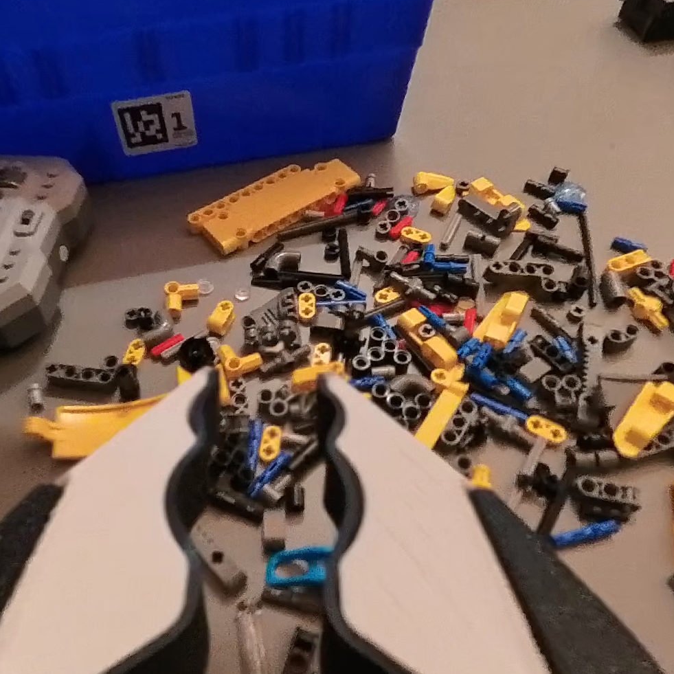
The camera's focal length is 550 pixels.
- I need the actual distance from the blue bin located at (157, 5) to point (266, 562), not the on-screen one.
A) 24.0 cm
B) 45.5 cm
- A)
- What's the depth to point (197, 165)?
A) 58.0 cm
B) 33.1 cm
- B)
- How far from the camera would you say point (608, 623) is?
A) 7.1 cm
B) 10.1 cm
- A)
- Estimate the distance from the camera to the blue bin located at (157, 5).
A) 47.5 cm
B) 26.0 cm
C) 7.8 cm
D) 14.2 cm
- B)
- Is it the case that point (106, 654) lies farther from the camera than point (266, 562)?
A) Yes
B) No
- B)
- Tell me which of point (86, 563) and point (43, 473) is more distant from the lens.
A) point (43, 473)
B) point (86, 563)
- A)
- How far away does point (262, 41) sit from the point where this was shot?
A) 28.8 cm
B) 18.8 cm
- A)
